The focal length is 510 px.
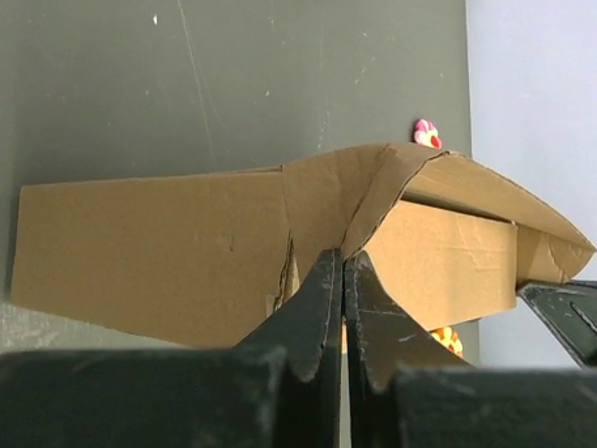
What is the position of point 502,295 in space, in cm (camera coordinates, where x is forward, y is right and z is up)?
(32.3, 13.2, -4.7)

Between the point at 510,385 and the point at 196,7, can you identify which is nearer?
the point at 510,385

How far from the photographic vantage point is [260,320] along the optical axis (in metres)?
0.17

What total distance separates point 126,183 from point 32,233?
8.0 centimetres

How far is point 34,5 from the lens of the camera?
0.28 metres

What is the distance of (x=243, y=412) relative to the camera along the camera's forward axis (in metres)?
0.03

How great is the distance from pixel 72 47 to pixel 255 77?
0.500ft

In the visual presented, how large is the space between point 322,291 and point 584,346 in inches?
12.36

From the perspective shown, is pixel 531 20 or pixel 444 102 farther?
pixel 531 20

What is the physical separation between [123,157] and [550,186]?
2.199 feet

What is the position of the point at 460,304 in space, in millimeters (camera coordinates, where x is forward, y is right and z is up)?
(266, 86, -43)

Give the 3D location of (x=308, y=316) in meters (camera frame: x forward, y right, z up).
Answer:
(0.096, 0.002, -0.017)

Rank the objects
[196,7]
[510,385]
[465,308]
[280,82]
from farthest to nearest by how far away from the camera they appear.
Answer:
1. [280,82]
2. [196,7]
3. [465,308]
4. [510,385]

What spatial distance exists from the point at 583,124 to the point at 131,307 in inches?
29.50

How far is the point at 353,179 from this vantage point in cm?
14.9

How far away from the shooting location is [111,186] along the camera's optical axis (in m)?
0.22

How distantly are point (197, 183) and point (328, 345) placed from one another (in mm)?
120

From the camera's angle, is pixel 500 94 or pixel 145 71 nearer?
pixel 145 71

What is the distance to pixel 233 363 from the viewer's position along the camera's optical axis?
0.04 m

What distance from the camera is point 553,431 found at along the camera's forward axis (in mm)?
30

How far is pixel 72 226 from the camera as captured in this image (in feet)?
0.79

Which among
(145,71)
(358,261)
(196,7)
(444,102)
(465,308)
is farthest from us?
(444,102)

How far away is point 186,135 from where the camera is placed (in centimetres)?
36.3
